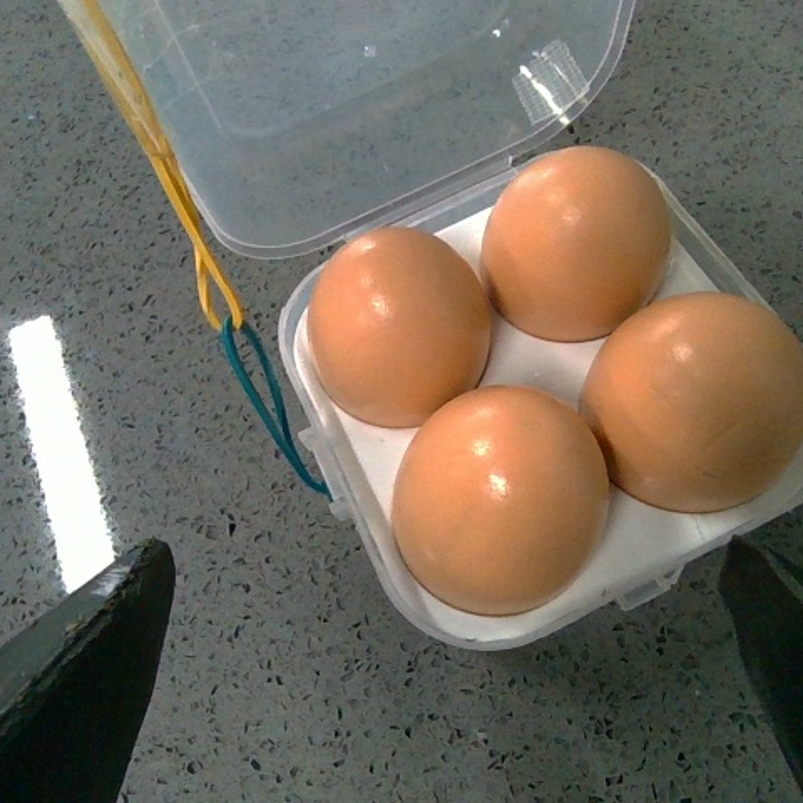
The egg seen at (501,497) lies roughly 0.9 inches from the fingertips.
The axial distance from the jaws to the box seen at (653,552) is 1.0 inches.
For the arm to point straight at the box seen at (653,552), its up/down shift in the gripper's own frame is 0.9 inches down.
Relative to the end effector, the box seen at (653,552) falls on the right.
